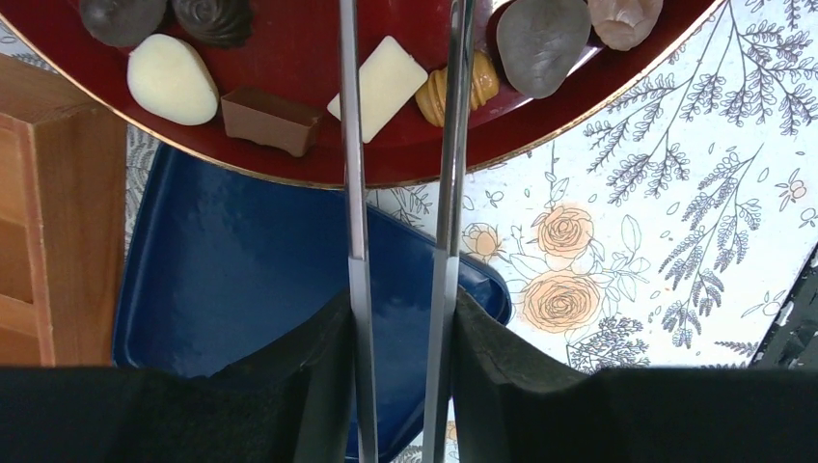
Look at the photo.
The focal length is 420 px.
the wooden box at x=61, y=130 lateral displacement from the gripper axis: Left by 0.13 m.
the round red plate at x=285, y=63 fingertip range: 0.10 m.
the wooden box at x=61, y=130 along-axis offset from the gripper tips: 0.05 m.
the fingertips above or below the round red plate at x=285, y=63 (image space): Below.
